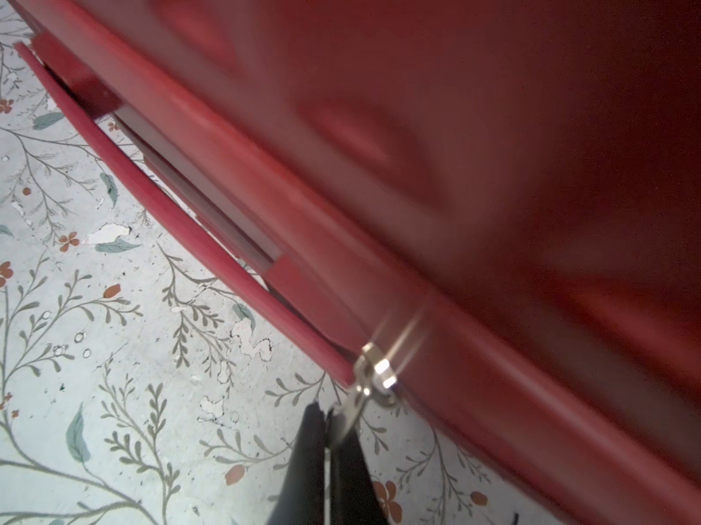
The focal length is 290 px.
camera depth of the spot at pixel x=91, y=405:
162 mm
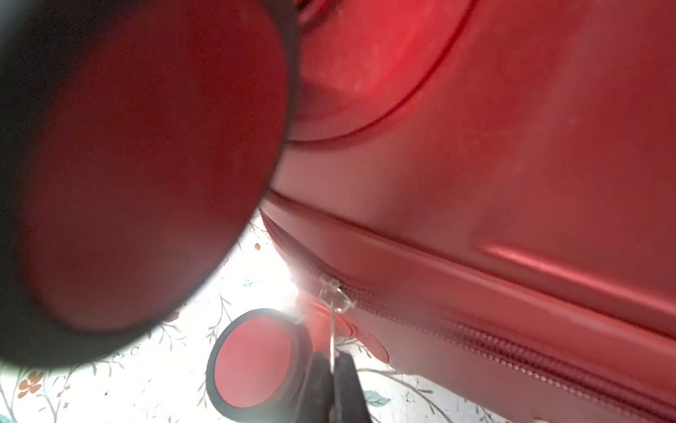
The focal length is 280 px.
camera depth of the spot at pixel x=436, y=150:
62 mm
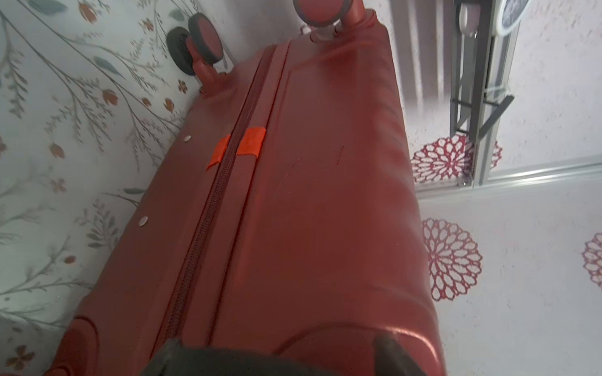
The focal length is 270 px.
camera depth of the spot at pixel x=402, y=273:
132 mm
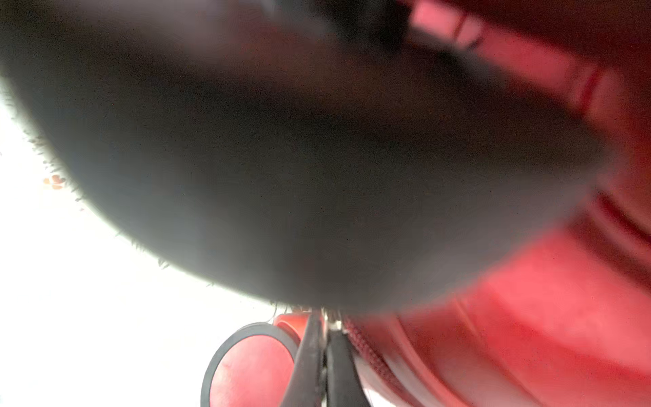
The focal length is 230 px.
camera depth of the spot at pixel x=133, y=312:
164 mm
